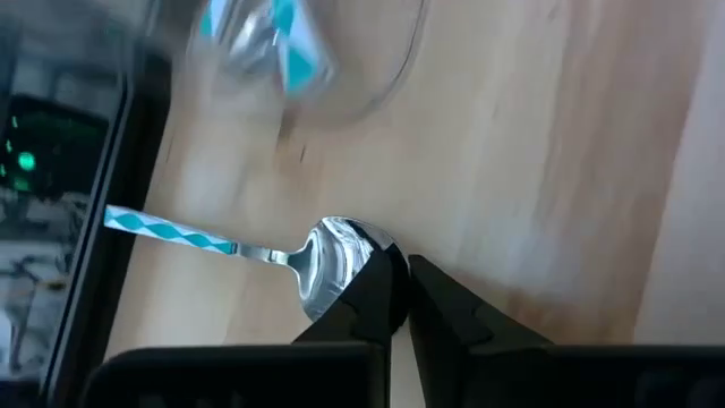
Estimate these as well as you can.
farther item, the surface at 410,226 vs the surface at 565,336	surface at 410,226
the surface at 299,263 depth from viewpoint (meters)	0.11
camera-to-surface at 608,141 distance (meters)	0.08
sensor-to-surface at 392,130 distance (meters)	0.10
the surface at 214,197 z-depth (meters)	0.14
the surface at 204,226 → the surface at 299,263 length (meters)	0.06
the surface at 204,226 depth value (meters)	0.15
